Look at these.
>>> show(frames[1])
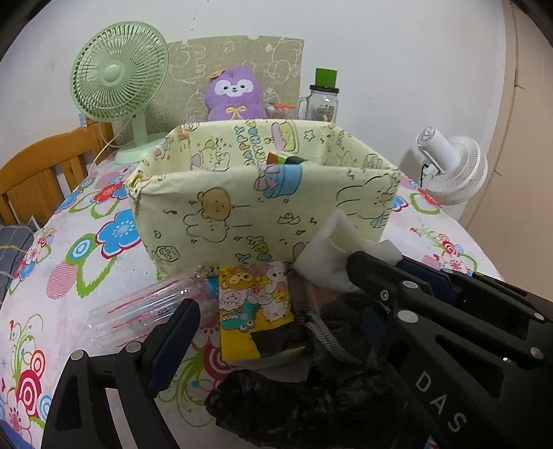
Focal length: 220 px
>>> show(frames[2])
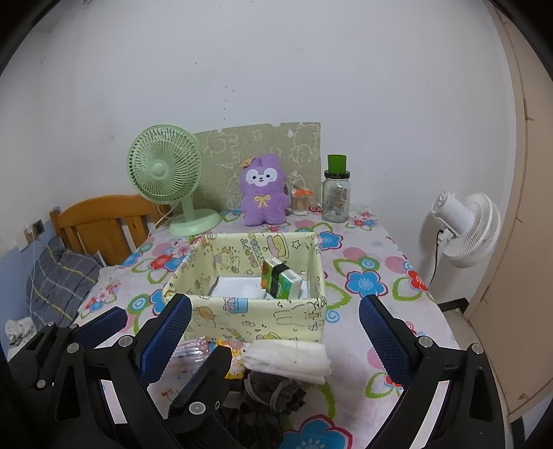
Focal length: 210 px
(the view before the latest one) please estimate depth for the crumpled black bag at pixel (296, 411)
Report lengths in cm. It's about 7.9 centimeters away.
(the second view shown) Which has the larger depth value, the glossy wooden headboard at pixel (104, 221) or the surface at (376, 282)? The glossy wooden headboard at pixel (104, 221) is more distant.
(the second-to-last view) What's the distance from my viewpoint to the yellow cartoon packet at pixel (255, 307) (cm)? 13.7 centimeters or so.
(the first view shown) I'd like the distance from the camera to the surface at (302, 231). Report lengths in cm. Approximately 16.0 centimeters.
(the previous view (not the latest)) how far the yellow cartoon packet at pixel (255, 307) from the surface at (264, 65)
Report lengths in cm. The distance is about 60.3 centimeters.
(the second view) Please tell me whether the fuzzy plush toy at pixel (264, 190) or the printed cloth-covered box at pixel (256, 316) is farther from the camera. The fuzzy plush toy is deeper.
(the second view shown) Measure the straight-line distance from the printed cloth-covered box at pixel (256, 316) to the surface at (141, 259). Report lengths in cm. Approximately 42.0 centimeters.
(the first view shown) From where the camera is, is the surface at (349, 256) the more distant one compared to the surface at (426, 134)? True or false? false
